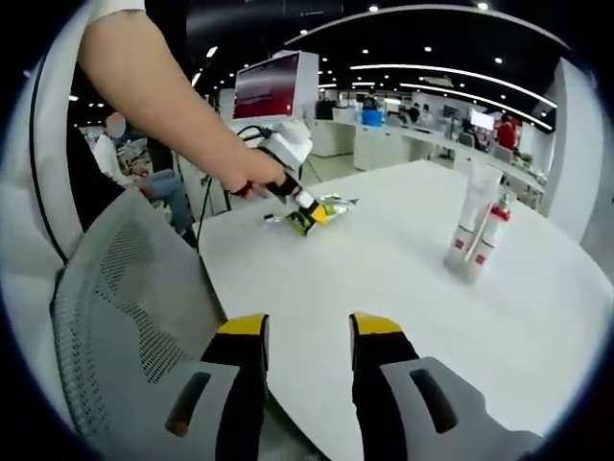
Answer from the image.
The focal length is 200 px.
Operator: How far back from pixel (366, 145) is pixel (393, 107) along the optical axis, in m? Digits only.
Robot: 1.83
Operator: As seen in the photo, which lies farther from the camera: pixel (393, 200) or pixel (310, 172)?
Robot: pixel (310, 172)
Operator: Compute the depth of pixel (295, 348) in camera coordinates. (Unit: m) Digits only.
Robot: 0.20
